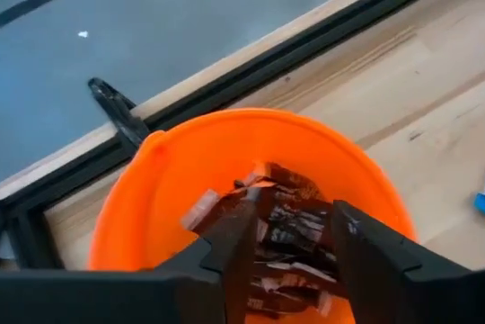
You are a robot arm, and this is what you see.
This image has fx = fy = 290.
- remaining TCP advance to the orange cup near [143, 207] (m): 0.041
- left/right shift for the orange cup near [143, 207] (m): 0.079 to the left
